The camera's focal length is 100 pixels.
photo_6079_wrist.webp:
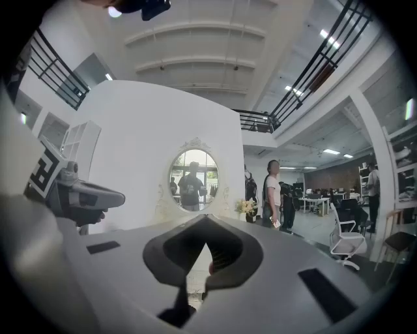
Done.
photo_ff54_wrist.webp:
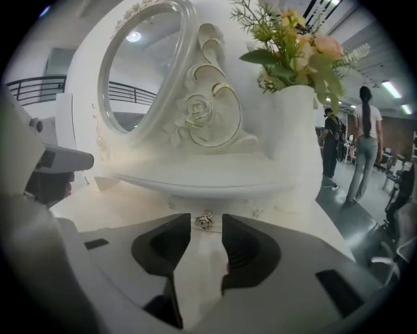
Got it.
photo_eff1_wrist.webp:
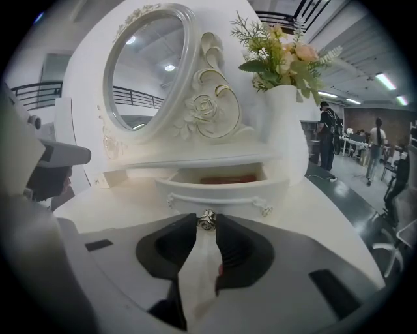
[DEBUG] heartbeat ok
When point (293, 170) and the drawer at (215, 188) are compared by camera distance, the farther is point (293, 170).
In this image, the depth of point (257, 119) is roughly two hundred twenty-seven millimetres.
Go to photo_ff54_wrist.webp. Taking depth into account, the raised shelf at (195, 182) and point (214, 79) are one hundred ninety-nine millimetres apart.
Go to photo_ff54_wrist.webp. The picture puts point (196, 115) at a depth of one hundred seventy-eight millimetres.
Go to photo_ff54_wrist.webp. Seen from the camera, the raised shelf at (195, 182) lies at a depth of ninety-nine millimetres.
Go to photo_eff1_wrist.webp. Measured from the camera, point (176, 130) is two hundred seventy-one millimetres away.
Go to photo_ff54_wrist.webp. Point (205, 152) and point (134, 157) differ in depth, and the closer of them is point (205, 152).
